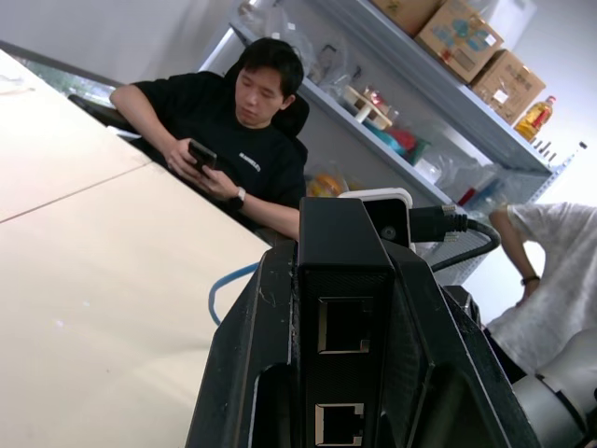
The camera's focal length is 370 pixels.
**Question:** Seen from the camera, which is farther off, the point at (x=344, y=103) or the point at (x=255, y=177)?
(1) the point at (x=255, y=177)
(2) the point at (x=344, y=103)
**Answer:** 2

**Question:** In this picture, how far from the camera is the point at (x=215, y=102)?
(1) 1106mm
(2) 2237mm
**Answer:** 1

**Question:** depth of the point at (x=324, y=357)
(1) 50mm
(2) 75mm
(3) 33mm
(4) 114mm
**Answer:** 2

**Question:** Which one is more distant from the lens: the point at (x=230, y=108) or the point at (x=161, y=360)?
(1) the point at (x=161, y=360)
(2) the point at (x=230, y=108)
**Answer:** 2

